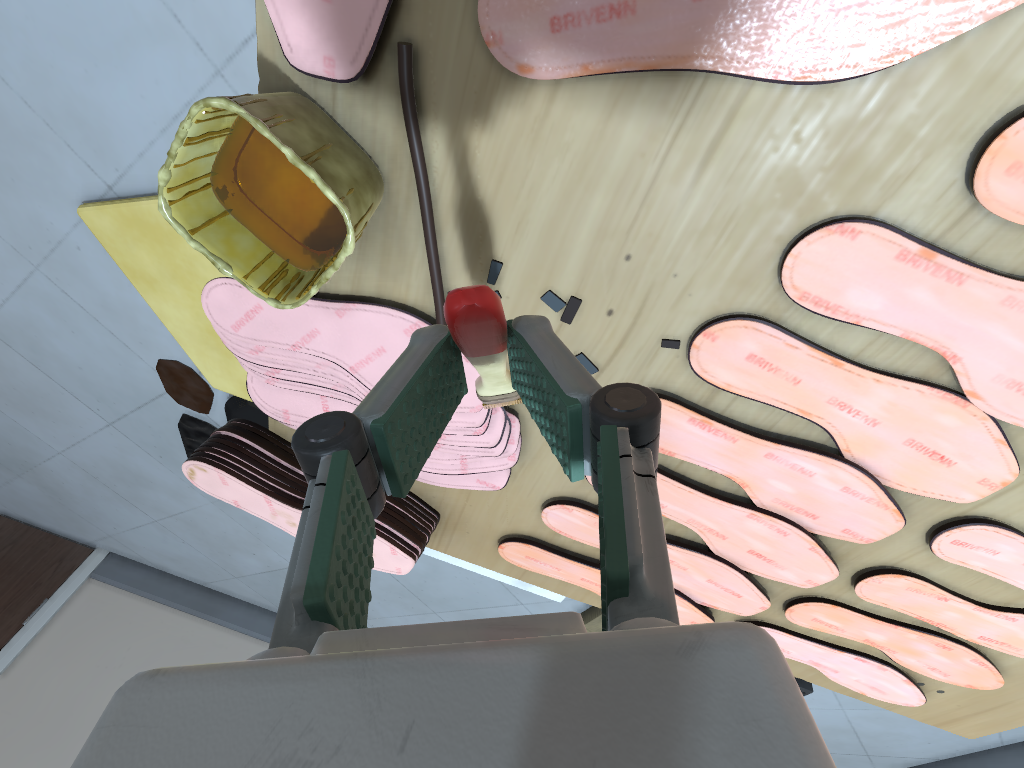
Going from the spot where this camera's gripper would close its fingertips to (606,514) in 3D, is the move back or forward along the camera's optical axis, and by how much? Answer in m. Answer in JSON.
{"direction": "back", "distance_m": 0.068}

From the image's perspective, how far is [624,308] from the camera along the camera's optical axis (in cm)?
34.9

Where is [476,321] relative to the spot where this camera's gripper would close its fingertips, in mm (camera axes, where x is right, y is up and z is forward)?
(-1, 11, -28)

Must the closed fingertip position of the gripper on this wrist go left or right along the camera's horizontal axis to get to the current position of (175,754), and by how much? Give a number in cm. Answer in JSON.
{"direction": "left", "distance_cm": 2.6}

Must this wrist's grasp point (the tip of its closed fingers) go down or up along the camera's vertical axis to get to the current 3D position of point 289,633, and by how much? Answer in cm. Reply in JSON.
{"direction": "down", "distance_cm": 4.5}

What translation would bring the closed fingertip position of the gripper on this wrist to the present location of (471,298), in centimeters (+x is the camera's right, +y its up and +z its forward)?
(-0.1, 1.6, -3.5)

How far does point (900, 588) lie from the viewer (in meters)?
0.459

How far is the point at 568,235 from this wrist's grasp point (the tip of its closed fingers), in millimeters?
194

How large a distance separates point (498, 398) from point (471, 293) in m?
0.125

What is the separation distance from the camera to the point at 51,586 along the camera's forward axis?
1.820m

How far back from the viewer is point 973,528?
39.5 cm

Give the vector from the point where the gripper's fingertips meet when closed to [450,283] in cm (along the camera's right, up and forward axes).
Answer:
(-3.5, 6.7, 20.9)

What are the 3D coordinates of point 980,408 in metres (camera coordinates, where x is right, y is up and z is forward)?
(0.300, -0.016, 0.332)

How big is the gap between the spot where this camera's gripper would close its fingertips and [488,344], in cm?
1.0

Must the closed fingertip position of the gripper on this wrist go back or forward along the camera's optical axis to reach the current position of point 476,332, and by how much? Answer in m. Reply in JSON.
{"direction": "back", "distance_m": 0.020}

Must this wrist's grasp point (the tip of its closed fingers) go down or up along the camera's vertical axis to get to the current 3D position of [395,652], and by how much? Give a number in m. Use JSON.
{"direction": "down", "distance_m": 0.035}

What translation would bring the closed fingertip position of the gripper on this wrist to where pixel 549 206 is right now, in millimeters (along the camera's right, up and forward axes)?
(31, 104, 158)

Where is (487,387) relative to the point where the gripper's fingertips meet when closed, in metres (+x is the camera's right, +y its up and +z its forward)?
(-0.002, -0.006, 0.060)
